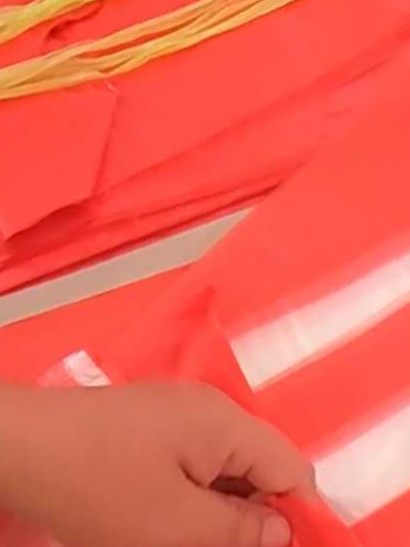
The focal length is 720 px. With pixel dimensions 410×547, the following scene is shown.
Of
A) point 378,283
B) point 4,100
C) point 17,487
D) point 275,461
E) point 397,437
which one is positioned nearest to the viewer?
point 17,487

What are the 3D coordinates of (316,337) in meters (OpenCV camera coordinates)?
(0.060, 0.034, 0.393)

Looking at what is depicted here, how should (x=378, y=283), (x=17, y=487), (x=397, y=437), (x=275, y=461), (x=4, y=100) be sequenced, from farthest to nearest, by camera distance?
(x=4, y=100) > (x=378, y=283) > (x=397, y=437) > (x=275, y=461) > (x=17, y=487)

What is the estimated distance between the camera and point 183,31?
502 mm

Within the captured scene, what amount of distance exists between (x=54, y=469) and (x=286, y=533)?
9.9 cm

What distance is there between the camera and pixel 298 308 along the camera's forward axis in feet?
1.31

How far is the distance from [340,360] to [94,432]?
16.3cm

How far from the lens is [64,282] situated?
43.0 cm

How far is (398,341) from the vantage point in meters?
0.39

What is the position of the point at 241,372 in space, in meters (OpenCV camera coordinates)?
(0.019, 0.052, 0.382)

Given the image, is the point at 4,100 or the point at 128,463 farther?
the point at 4,100

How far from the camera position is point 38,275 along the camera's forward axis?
1.407ft

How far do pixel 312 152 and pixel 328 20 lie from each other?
117 mm

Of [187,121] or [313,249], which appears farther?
[187,121]

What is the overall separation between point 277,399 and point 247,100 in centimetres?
20.7

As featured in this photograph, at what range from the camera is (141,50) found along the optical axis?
1.607ft

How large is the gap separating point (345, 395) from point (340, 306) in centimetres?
5.0

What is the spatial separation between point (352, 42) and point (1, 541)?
0.38m

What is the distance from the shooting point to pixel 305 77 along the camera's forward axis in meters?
0.49

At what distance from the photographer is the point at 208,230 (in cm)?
44.7

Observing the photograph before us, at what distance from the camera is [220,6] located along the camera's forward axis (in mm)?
513

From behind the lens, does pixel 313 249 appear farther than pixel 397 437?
Yes

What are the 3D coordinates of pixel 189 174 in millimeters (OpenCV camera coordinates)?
(-10, -63, 454)
